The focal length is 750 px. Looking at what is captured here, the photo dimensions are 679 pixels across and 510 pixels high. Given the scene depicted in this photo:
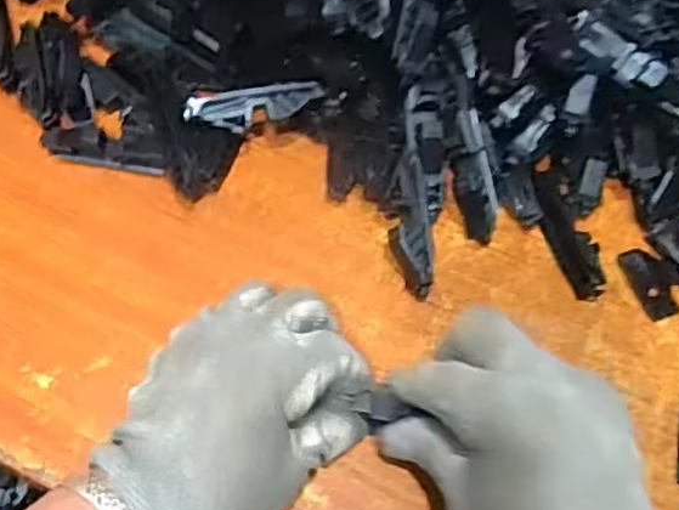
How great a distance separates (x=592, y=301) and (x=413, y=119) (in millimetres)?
139

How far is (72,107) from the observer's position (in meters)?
0.435

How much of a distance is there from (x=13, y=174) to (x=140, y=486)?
0.720ft

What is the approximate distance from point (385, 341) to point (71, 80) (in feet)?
0.773

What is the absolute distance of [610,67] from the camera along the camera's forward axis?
41.8 cm

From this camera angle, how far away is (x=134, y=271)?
1.292 ft

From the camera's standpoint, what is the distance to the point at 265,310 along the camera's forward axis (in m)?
0.330

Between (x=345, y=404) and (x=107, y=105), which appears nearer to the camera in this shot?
(x=345, y=404)

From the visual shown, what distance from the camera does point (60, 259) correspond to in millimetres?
392

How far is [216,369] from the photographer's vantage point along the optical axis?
0.295m

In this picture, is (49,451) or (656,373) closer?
(49,451)

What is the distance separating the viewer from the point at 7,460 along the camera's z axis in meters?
0.333

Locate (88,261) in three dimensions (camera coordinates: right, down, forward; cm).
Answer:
(-13.5, 0.4, 39.3)

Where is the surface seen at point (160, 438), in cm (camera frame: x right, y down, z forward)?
(-7.1, 7.3, 28.7)

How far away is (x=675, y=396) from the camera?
39.4 cm

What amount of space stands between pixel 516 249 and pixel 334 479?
0.168m

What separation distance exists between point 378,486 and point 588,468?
0.351 feet

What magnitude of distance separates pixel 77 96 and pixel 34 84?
2.6 cm

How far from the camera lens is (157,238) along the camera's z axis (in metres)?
0.406

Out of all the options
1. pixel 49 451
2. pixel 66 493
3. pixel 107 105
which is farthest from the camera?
pixel 107 105

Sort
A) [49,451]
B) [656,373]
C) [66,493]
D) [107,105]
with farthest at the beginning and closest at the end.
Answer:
[107,105], [656,373], [49,451], [66,493]

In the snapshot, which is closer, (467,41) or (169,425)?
(169,425)

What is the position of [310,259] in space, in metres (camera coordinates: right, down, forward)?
(-0.017, 0.003, 0.413)
